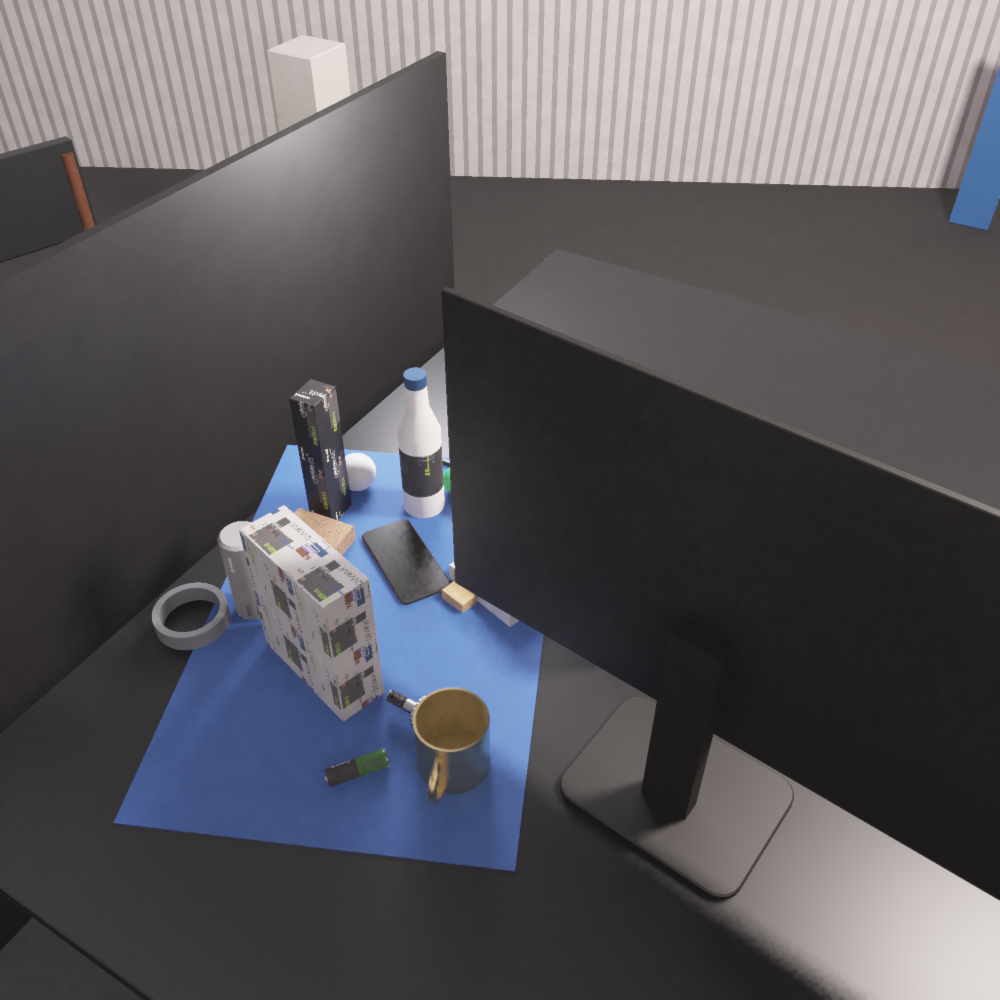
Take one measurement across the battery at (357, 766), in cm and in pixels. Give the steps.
Real span ~ 7.2 cm
Edge pixels: (325, 778), (387, 756)
Span in pixels = sqrt((387 - 325)**2 + (778 - 756)**2) = 66 px
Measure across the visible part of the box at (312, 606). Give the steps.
Real span ~ 23.9 cm
Edge pixels: (239, 530), (381, 677)
Span in pixels = sqrt((381 - 239)**2 + (677 - 530)**2) = 204 px
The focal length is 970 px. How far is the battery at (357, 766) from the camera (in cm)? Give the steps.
Depth = focal length * real span / span in pixels = 970 * 7.2 / 66 = 105.8 cm
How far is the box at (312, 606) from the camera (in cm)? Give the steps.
Depth = focal length * real span / span in pixels = 970 * 23.9 / 204 = 113.6 cm
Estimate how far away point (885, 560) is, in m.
0.728
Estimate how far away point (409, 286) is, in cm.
208.2
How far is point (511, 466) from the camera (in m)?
0.948
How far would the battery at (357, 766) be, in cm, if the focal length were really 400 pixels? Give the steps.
Depth = focal length * real span / span in pixels = 400 * 7.2 / 66 = 43.6 cm
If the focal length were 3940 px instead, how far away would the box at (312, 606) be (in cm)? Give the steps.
Depth = focal length * real span / span in pixels = 3940 * 23.9 / 204 = 461.6 cm
